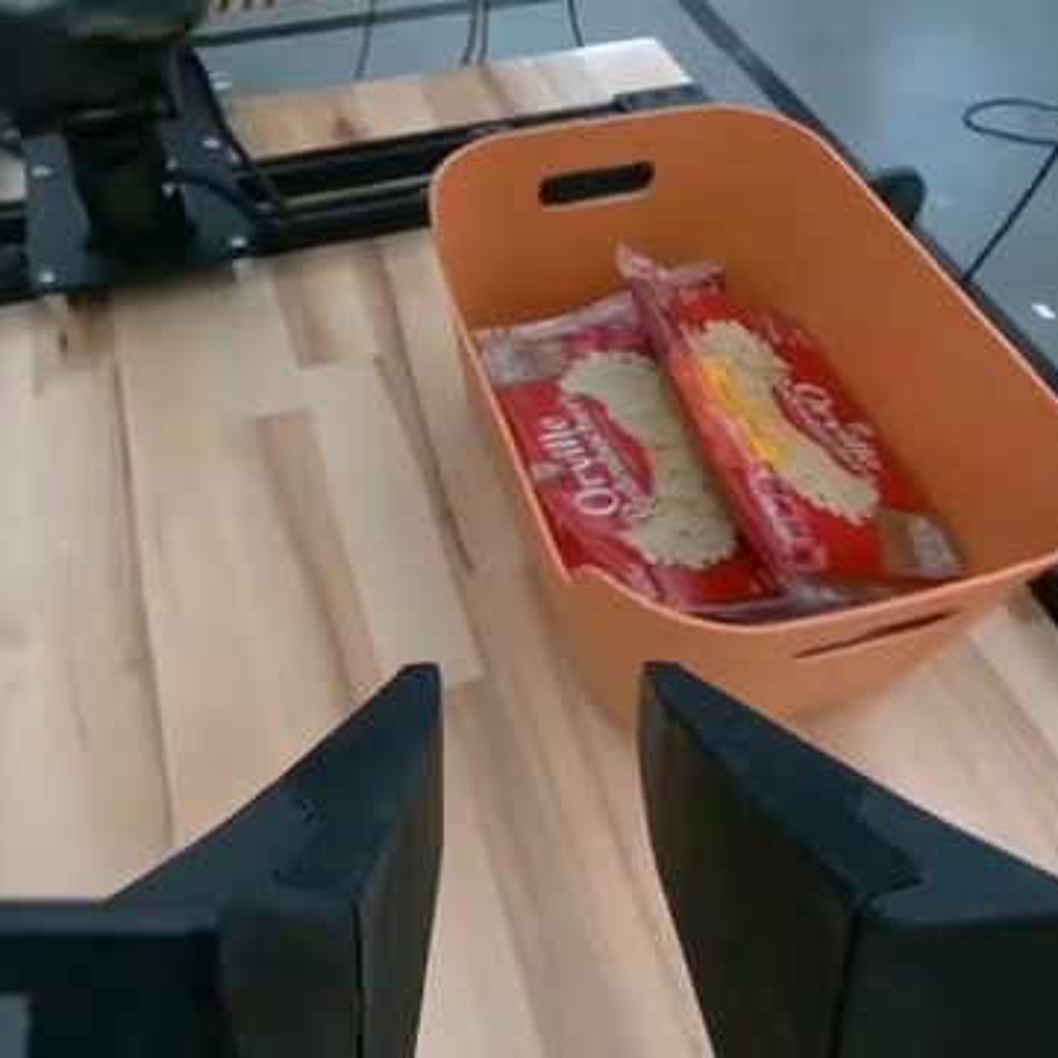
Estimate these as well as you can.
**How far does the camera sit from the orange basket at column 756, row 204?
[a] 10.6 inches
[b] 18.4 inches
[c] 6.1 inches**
b

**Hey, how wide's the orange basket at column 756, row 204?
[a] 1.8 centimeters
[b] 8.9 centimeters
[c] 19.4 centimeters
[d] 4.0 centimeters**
c

